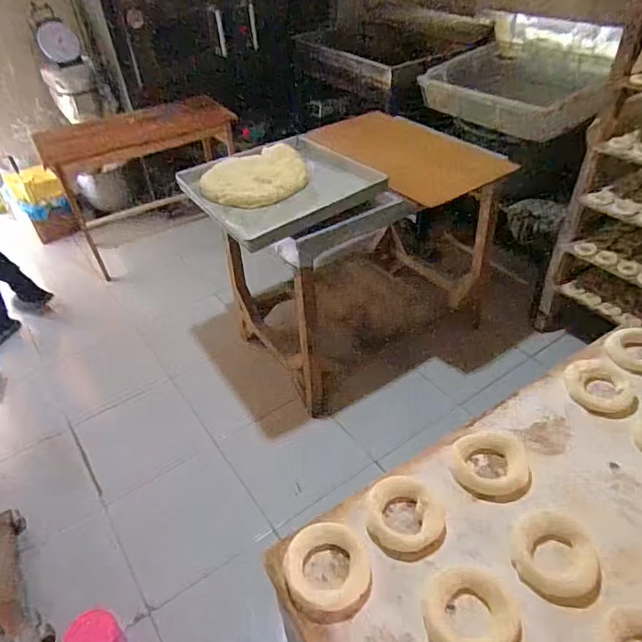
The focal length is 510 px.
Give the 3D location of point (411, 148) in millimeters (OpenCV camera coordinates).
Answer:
(356, -682, 2040)

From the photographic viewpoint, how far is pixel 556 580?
48.0 cm

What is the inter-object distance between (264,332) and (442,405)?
76.6 centimetres

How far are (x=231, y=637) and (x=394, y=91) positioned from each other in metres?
2.263

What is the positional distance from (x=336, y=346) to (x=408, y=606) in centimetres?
153.2

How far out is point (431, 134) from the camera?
1.989 m

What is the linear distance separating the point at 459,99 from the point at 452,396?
3.821 ft

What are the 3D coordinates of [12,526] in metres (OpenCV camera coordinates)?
(-0.970, 0.647, 1.584)

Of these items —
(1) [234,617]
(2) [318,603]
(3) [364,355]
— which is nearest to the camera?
(2) [318,603]

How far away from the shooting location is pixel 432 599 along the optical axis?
18.68 inches

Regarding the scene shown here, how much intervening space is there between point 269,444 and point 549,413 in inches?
56.02

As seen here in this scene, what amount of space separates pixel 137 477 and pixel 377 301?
1104 millimetres

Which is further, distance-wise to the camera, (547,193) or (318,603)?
(547,193)

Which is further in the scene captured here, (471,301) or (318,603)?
(471,301)

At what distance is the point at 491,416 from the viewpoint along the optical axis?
2.068 feet

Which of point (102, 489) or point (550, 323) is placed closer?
point (102, 489)

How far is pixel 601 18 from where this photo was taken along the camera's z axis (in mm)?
1959

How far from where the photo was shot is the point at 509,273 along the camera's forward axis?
207.8cm

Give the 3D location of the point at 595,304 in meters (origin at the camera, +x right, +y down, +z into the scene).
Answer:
(1.039, -0.061, 1.948)

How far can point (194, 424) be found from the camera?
1.846 m

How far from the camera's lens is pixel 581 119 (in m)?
1.740

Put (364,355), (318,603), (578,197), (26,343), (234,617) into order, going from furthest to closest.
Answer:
(26,343), (364,355), (578,197), (234,617), (318,603)

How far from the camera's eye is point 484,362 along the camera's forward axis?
2157 millimetres
